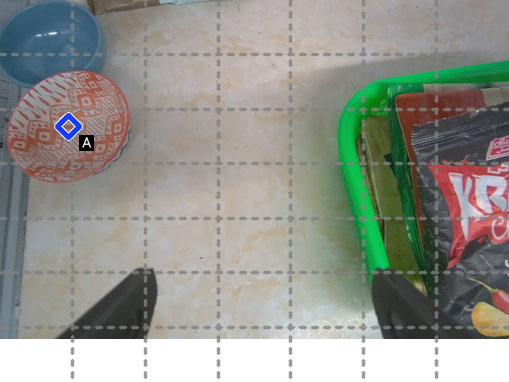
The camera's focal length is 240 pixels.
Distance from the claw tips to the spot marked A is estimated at 291 millimetres.
